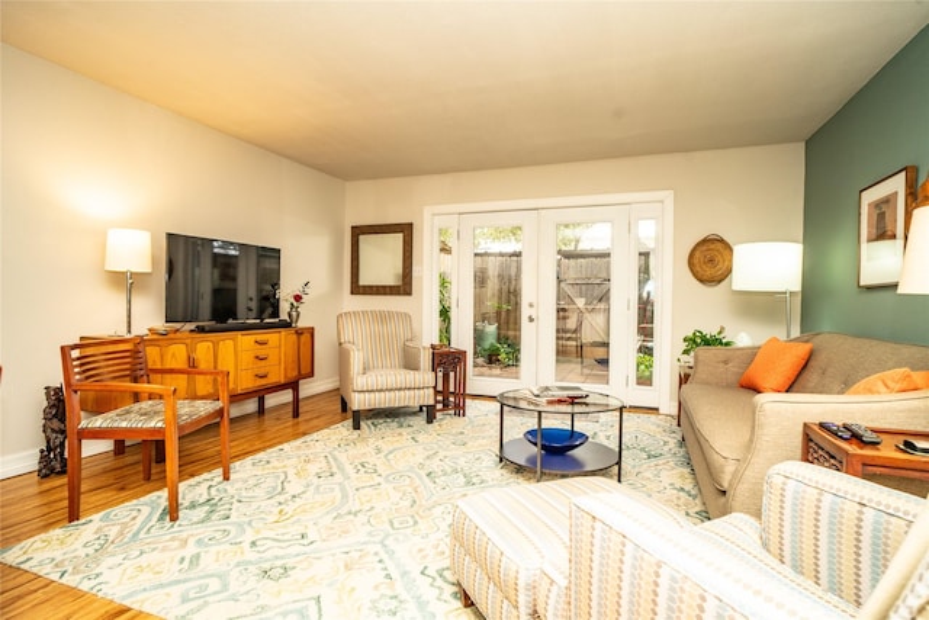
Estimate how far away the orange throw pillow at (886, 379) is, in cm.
170.8
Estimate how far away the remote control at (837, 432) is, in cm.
147.4
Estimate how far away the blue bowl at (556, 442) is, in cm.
262.7
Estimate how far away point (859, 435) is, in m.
1.424
